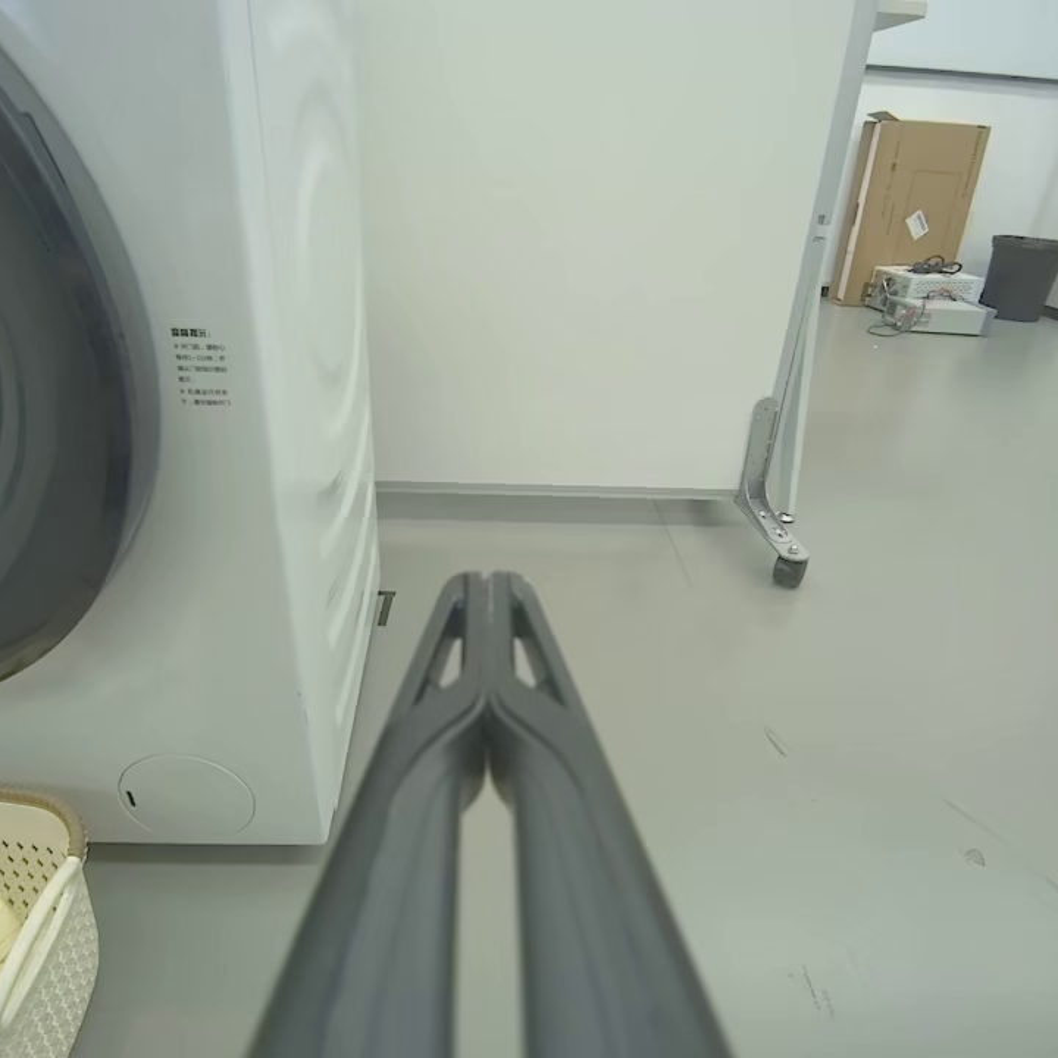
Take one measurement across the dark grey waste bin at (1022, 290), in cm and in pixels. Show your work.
Actual size ≈ 27.0 cm
Endpoints: (1017, 319), (1034, 239)
Size in pixels = √((1034 − 1017)² + (319 − 239)²) = 82 px
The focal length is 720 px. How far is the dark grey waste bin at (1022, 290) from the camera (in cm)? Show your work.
Distance from the camera = focal length × actual size ÷ size in pixels = 720 × 27.0 ÷ 82 = 237.1 cm
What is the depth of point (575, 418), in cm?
106.1
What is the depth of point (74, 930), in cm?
46.0
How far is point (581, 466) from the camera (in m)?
1.104
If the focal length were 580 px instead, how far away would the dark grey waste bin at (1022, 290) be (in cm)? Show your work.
Distance from the camera = focal length × actual size ÷ size in pixels = 580 × 27.0 ÷ 82 = 191.0 cm
